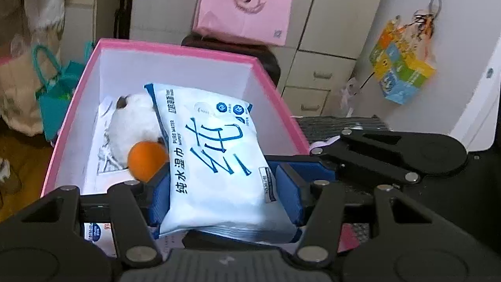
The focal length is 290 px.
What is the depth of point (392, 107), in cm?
104.5
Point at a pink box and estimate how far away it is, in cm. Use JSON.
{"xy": [178, 49], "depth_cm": 35.3}
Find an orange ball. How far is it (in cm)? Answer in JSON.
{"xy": [145, 159], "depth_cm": 25.7}
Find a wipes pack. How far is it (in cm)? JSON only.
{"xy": [221, 165], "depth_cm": 15.5}
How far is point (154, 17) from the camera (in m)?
1.037
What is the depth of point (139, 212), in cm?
8.1
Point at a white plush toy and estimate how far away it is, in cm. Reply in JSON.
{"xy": [133, 126], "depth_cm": 29.0}
